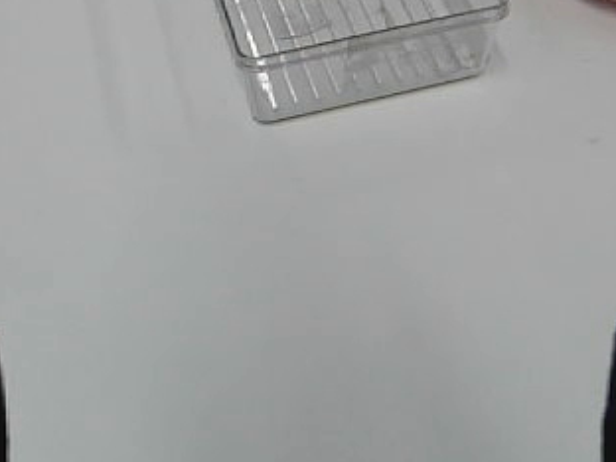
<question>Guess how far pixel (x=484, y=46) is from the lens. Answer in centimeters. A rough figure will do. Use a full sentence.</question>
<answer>The camera sees pixel (x=484, y=46) at a depth of 47 centimeters.</answer>
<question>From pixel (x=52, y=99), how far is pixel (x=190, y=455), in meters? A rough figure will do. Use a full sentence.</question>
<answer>Taking depth into account, pixel (x=52, y=99) and pixel (x=190, y=455) are 0.20 meters apart.</answer>
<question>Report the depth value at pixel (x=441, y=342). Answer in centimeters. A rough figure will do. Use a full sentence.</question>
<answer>From the lens, pixel (x=441, y=342) is about 40 centimeters away.</answer>
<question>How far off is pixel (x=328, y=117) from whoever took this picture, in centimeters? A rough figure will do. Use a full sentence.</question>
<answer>The camera sees pixel (x=328, y=117) at a depth of 48 centimeters.</answer>
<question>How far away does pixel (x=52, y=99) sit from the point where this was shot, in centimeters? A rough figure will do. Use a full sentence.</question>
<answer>From the lens, pixel (x=52, y=99) is about 48 centimeters away.</answer>
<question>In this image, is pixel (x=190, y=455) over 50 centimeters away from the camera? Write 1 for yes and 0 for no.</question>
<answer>0</answer>
